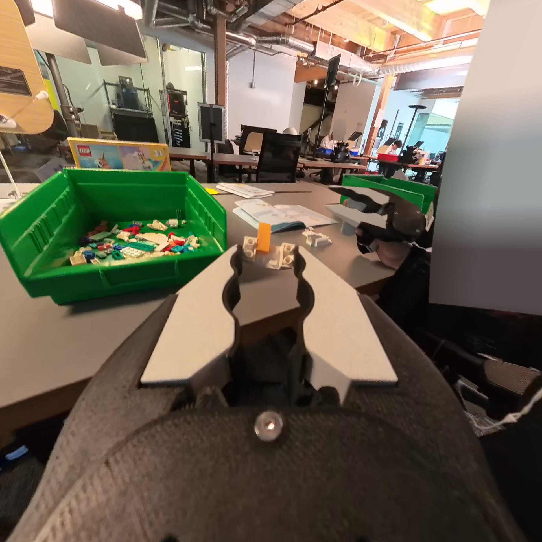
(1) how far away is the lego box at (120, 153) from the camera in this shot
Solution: ~50.7 centimeters
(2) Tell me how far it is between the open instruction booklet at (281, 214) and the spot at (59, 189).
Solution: ~41.2 centimeters
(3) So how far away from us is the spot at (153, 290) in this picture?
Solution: ~29.8 centimeters
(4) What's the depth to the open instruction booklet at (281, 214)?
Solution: ~56.3 centimeters
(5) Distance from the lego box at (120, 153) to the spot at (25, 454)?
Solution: ~97.3 centimeters
